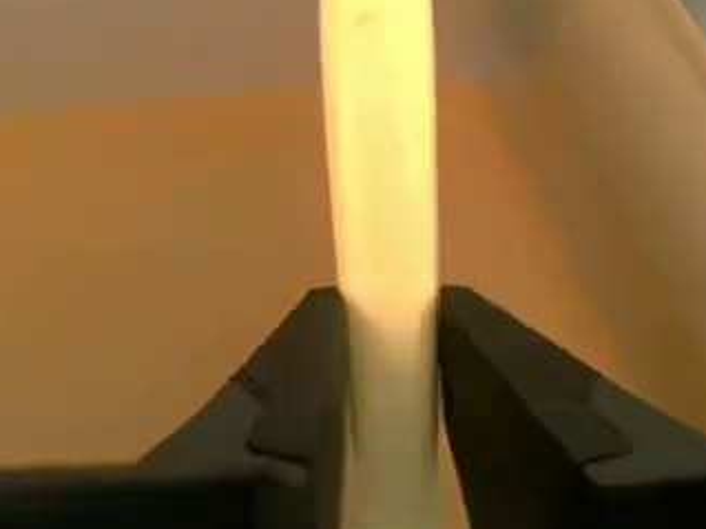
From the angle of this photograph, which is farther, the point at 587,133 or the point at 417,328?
the point at 587,133

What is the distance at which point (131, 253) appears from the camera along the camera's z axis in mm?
178

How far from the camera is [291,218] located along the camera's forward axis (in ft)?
0.640

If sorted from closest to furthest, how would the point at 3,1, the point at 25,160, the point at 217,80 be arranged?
the point at 3,1, the point at 25,160, the point at 217,80

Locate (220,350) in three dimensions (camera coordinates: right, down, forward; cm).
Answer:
(-3.2, 2.0, 17.3)

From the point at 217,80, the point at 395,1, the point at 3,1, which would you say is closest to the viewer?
the point at 395,1

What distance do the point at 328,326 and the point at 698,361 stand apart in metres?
0.143

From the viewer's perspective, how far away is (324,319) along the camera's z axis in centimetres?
9.2

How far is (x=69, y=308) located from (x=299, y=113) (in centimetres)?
8.8

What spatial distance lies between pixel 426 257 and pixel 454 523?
95 mm

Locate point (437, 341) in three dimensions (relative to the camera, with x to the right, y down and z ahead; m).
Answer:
(0.011, 0.010, 0.100)

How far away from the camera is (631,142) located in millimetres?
202

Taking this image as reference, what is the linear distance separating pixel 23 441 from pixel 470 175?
141 mm

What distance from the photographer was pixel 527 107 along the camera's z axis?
23.1 centimetres

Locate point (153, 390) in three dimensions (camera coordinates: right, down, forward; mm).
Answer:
(-46, 29, 164)

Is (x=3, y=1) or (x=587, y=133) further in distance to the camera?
(x=587, y=133)

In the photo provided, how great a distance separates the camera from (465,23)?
21.8 centimetres

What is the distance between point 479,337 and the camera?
0.088m

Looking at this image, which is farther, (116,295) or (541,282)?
(541,282)

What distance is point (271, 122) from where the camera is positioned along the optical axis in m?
0.209

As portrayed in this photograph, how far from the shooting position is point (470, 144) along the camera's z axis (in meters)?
0.225

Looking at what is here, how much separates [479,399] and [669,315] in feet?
0.448

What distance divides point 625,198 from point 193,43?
129 millimetres
